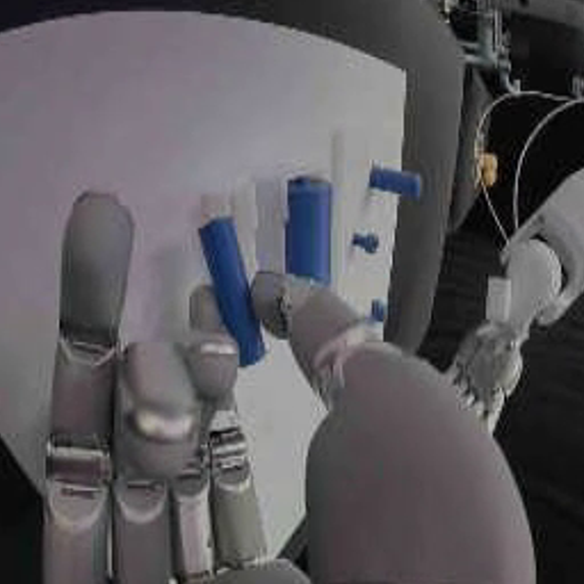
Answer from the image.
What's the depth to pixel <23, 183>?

Roughly 0.076 m.

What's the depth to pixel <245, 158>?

Roughly 0.156 m.

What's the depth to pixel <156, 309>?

Roughly 0.129 m.

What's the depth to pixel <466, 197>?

Roughly 1.522 m.

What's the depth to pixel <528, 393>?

Roughly 1.173 m.

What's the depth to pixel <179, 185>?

Roughly 0.128 m.

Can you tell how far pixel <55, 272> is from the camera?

I'd estimate 0.090 m.

